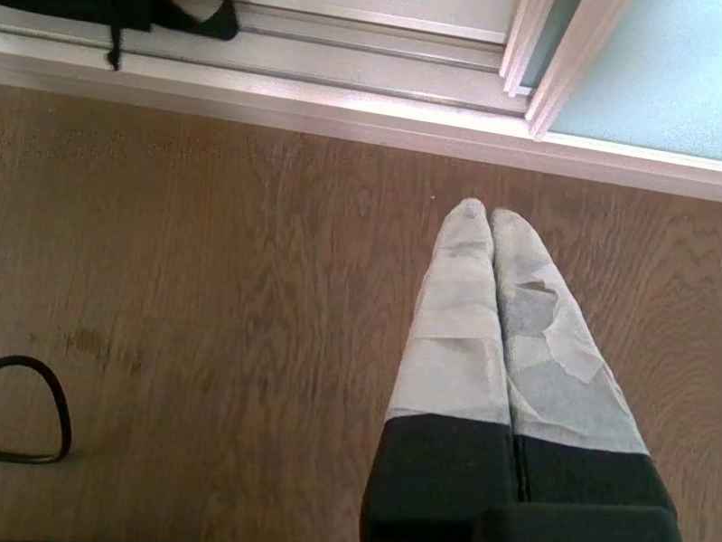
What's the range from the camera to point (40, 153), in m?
Roughly 0.60 m from the viewpoint.
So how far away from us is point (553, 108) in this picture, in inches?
That's 17 in.
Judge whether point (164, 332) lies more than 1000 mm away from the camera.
No
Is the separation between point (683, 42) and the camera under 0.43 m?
Yes
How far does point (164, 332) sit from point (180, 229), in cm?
Estimated: 10 cm.
